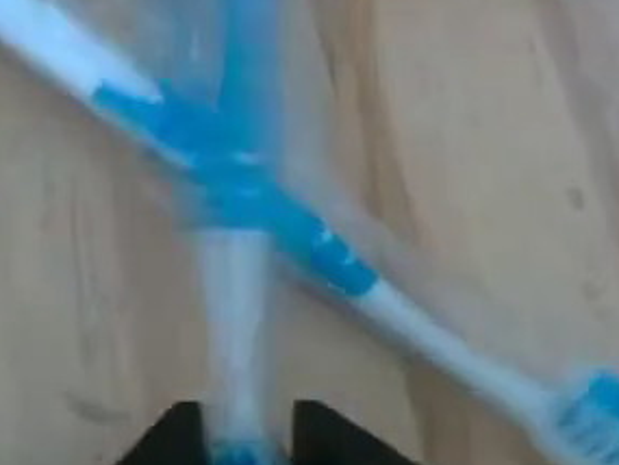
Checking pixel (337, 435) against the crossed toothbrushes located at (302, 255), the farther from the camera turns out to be the crossed toothbrushes located at (302, 255).
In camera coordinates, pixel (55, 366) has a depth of 11.2 centimetres.
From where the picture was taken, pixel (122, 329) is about 11.7 centimetres away.
